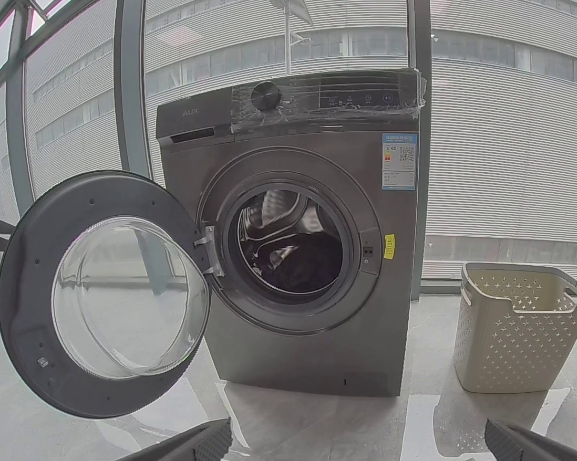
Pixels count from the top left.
(1) delta depth the spot at (414,284) vs the spot at (317,331)?
A) 93.5cm
B) 28.6cm
C) 51.7cm
Solution: C
(2) Between the spot at (564,428) and the spot at (317,331), how far is it?
A) 76.5cm
B) 143.1cm
Solution: A
(3) Tell me the distance from the viewpoint to the spot at (369,369).
A) 63.6cm
B) 37.7cm
Solution: A
(4) Which one is farther, camera-wise: the spot at (312,412) or the spot at (442,288)?
A) the spot at (442,288)
B) the spot at (312,412)
Solution: A
(5) how far the spot at (175,73) from the spot at (442,288)
A) 178.7cm
B) 124.0cm
C) 257.5cm
D) 370.9cm
Solution: A
